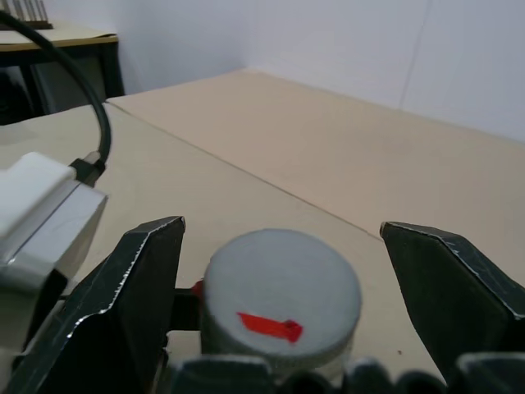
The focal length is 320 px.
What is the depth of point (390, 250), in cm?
9.8
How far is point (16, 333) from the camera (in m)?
0.093
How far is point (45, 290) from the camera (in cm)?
9.1
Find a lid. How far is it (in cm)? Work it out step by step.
Pixel: (280, 308)
Edges: (202, 280), (356, 323)
Apparent size = √((356 - 202)² + (323 - 280)²) = 160 px
Physical size ≈ 4.5 cm
Depth = focal length · physical size / apparent size = 320 · 4.5 / 160 = 9.0 cm
